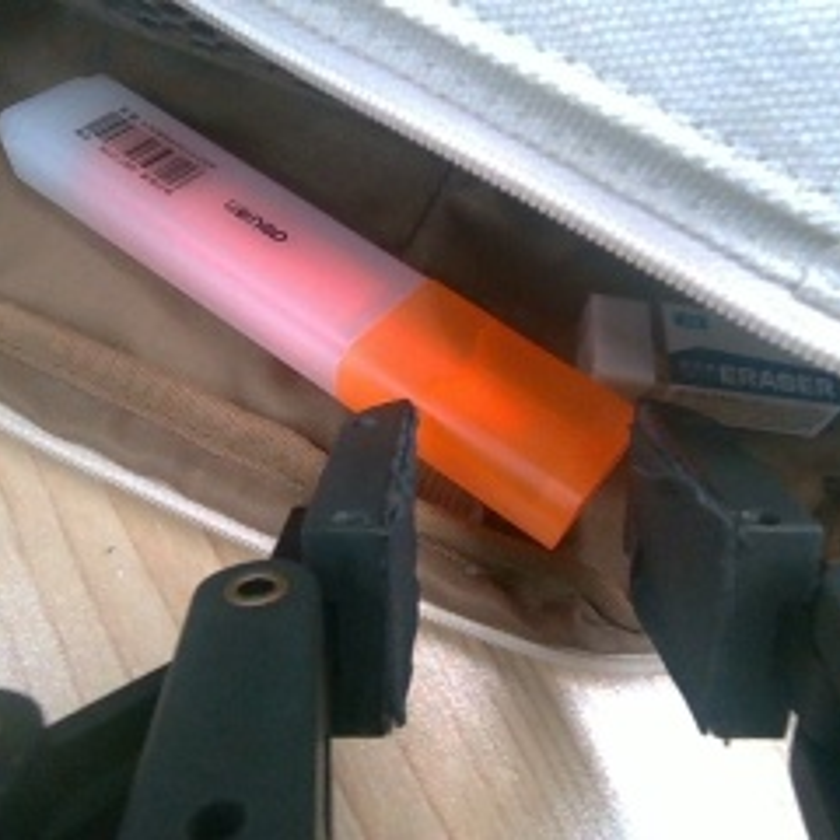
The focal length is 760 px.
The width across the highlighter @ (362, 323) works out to 2.3 centimetres.
